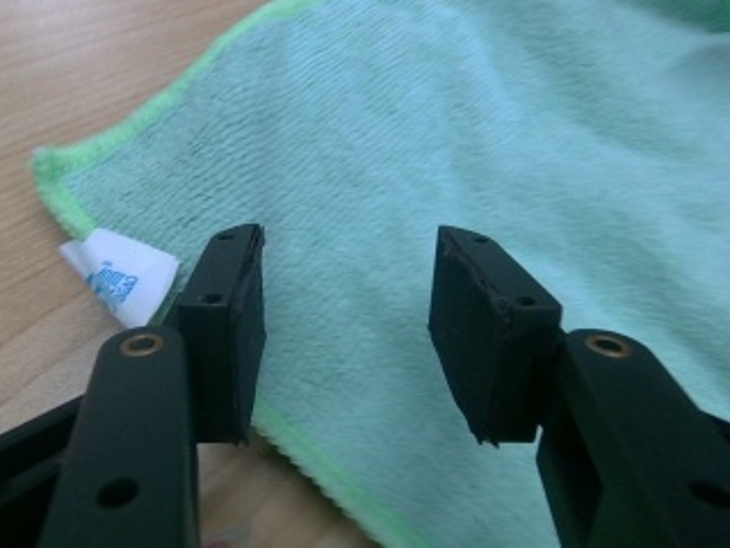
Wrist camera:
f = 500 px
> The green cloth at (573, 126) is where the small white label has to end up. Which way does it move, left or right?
Right
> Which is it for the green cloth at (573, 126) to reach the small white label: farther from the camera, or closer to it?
Closer
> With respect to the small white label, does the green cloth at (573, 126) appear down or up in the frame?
Up
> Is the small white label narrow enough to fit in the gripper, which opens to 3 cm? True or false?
True
